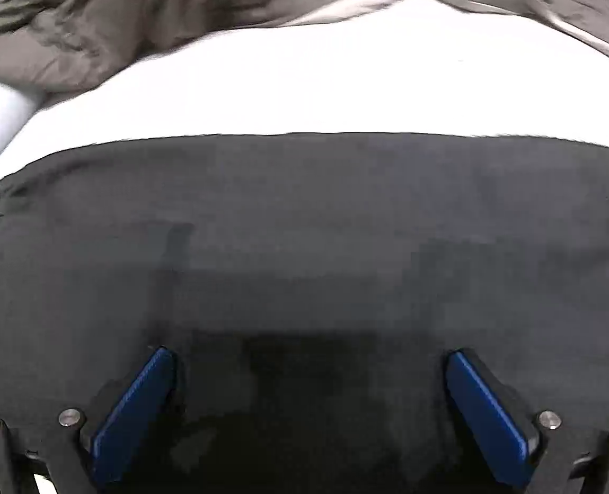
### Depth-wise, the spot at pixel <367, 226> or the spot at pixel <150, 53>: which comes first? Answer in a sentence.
Between the spot at pixel <367, 226> and the spot at pixel <150, 53>, the one more in the foreground is the spot at pixel <367, 226>.

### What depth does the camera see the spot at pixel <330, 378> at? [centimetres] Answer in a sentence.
The spot at pixel <330, 378> lies at roughly 11.3 centimetres from the camera.

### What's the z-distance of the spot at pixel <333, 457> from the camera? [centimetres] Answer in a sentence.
The image puts the spot at pixel <333, 457> at a depth of 9.6 centimetres.

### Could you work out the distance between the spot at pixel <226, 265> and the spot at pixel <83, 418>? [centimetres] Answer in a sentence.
The direct distance between the spot at pixel <226, 265> and the spot at pixel <83, 418> works out to 9.1 centimetres.

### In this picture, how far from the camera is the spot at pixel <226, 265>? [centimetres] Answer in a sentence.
The spot at pixel <226, 265> appears at a camera distance of 14.3 centimetres.

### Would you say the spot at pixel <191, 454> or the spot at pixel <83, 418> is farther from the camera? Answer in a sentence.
Ranking the spot at pixel <191, 454> and the spot at pixel <83, 418> by depth, the farther comes out as the spot at pixel <191, 454>.

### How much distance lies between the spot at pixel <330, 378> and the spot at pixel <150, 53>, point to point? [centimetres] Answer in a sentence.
The segment joining the spot at pixel <330, 378> and the spot at pixel <150, 53> has a length of 49.8 centimetres.

